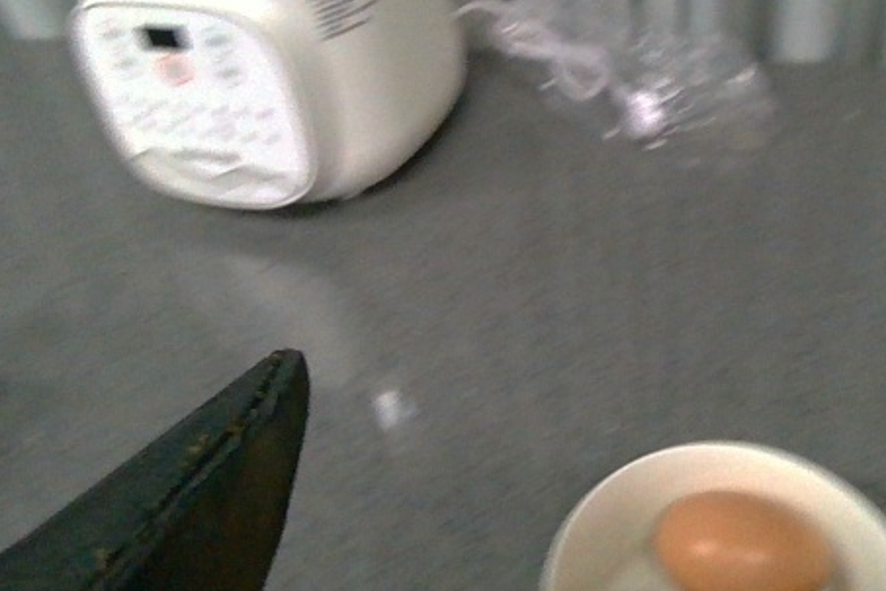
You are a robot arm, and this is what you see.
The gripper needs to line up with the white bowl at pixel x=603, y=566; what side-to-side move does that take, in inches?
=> 0.5 inches to the right
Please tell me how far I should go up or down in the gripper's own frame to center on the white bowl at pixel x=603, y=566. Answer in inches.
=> 7.0 inches down
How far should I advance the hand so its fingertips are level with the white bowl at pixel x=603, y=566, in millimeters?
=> about 97 millimeters
